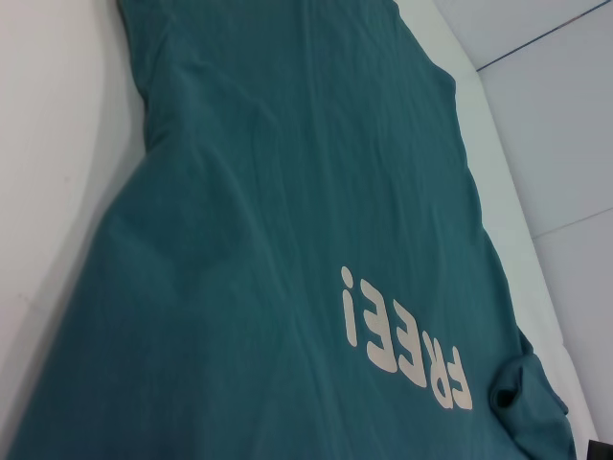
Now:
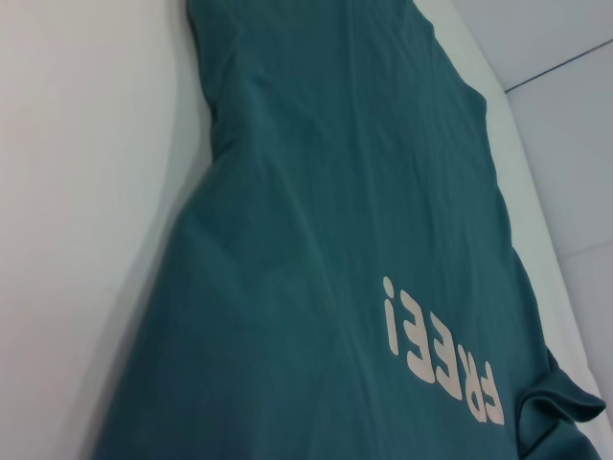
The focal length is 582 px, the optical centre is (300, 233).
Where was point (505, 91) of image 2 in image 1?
[477, 69]
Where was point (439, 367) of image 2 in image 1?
[401, 355]
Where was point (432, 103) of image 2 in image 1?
[397, 85]
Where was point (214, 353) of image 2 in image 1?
[140, 360]
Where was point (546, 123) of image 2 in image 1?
[518, 101]
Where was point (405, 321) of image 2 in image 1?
[365, 311]
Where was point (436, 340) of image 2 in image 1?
[399, 328]
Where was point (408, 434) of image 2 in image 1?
[367, 427]
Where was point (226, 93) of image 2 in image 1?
[158, 82]
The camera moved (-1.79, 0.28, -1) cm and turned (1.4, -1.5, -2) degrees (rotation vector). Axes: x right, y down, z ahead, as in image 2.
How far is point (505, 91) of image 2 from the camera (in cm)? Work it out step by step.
In image 1: (477, 69)
Lens distortion: small
Corrected for the turn = (477, 69) rotated by (-1.4, 1.5, 2) degrees = (498, 89)
Disparity in x = 498 − 505 = -7 px, too small to triangulate
Depth ≈ 117.9 cm
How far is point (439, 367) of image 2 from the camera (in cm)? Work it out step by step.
In image 1: (401, 355)
Lens distortion: small
Corrected for the turn = (401, 355) rotated by (-1.4, 1.5, 2) degrees = (413, 374)
Disparity in x = 413 − 439 = -26 px
Pixels from centre = 413 − 300 = 113 px
Depth = (focal length × move right − pixels from centre × move ahead) ÷ disparity = (582 × (-1.79) − 113 × (-1)) ÷ (-26) = (-1041.78 − (-113)) ÷ (-26) = -928.78 ÷ (-26) = 35.7 cm
